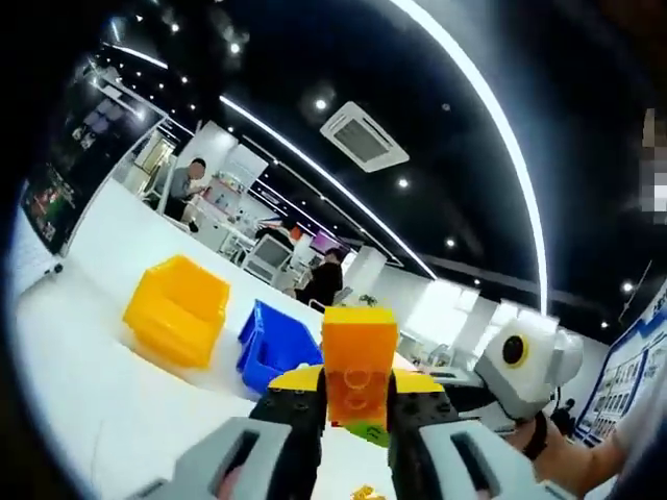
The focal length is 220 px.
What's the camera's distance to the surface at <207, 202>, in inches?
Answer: The depth is 119.3 in.
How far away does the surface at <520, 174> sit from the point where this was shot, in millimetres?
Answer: The depth is 1406 mm.
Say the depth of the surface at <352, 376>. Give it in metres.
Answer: The camera is 0.097 m from the surface at <352, 376>.
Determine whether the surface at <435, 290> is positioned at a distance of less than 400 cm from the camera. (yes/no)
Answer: No
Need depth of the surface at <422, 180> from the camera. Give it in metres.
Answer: 2.810 m, roughly.
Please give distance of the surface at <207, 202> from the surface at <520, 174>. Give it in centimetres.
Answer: Close to 427.7 cm.
